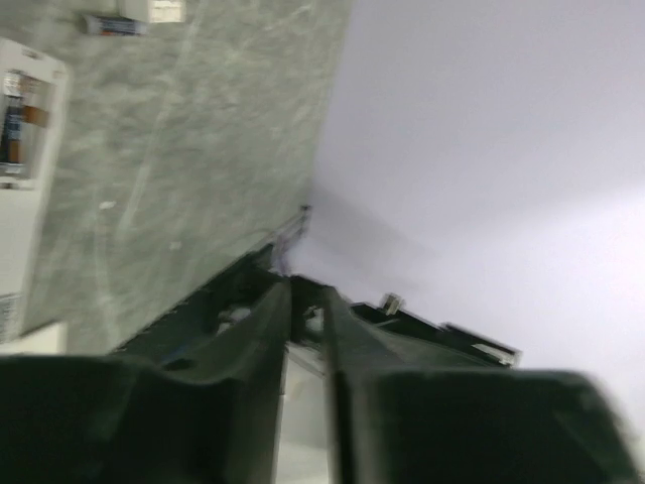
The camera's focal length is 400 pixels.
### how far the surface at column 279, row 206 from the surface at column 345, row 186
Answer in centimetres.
Around 19.6 centimetres

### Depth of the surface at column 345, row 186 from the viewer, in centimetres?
Around 78.7 centimetres

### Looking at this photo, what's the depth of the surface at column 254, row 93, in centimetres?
Around 41.8 centimetres

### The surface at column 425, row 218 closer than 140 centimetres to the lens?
Yes

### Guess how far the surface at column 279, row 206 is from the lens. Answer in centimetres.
Around 63.8 centimetres

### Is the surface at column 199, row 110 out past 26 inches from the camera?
No

